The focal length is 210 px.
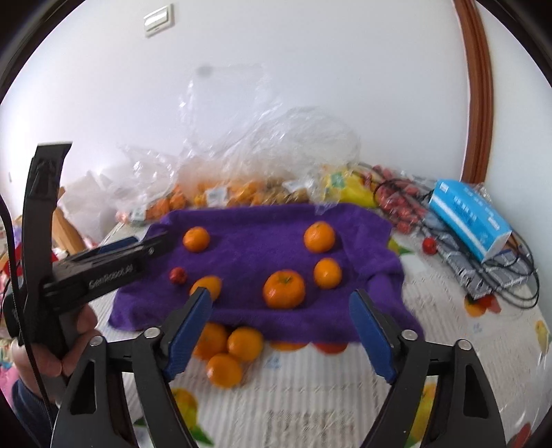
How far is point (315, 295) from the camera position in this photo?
0.24m

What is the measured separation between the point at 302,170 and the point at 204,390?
0.32 meters

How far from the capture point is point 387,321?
7.6cm

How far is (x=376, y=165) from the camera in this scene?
0.44 m

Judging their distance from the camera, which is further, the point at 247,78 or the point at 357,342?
the point at 247,78

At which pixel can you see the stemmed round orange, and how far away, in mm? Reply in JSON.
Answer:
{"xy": [284, 288], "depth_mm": 209}

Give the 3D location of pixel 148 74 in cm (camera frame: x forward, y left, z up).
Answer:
(34.7, 33.5, 40.9)

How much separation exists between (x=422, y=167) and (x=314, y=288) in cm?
45.5

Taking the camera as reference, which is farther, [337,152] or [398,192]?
[398,192]

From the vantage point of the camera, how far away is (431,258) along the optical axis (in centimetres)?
26.2

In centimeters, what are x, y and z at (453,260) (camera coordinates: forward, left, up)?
(22.8, -25.0, -3.7)

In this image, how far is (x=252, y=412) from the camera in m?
0.14

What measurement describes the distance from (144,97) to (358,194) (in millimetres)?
575

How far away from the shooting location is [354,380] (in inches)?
6.08

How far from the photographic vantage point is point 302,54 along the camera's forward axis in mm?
328

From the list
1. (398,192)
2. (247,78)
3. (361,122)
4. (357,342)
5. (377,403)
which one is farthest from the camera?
(361,122)

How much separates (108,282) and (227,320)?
122 mm

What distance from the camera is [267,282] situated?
0.22m
